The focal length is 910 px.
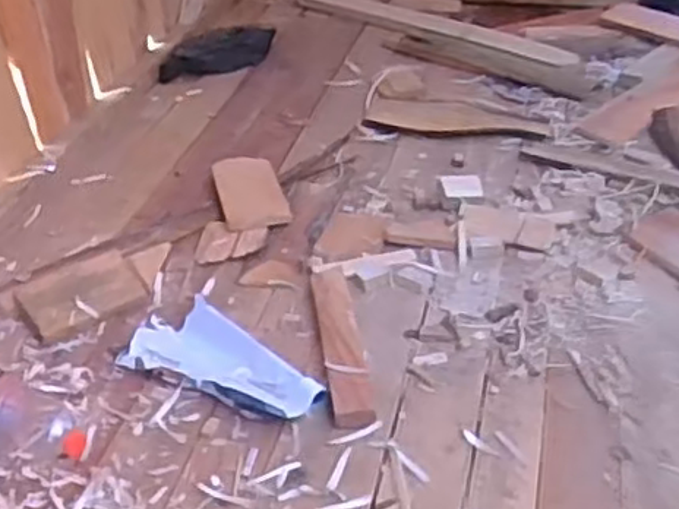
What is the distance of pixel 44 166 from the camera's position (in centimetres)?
151.0

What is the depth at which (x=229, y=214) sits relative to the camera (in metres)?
1.372

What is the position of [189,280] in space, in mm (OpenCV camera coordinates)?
(-212, 36, 1297)

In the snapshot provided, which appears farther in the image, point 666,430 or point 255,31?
point 255,31

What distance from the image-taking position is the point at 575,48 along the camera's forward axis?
6.155 feet

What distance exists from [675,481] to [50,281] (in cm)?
81.3

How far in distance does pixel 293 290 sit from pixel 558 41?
97.3cm

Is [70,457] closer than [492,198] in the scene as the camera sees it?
Yes

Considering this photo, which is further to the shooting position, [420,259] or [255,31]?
[255,31]

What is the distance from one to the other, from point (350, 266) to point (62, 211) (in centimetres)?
49.1

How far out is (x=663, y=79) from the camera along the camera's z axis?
173.1cm

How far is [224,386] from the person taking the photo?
3.477ft

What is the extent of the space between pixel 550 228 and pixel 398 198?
0.254 meters

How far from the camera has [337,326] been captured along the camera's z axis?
115.9cm

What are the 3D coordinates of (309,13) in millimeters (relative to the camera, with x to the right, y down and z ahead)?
(-71, -570, 2150)

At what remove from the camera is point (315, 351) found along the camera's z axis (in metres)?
1.167

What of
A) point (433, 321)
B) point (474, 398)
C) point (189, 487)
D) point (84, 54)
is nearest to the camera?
point (189, 487)

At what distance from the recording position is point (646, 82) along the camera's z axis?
1735mm

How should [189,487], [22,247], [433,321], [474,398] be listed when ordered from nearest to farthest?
[189,487] < [474,398] < [433,321] < [22,247]

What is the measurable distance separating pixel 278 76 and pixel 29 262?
727mm

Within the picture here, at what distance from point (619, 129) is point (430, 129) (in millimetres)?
333

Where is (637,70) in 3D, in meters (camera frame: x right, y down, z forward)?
(0.583, -0.359, 1.774)

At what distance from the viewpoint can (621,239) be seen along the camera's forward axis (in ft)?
4.343
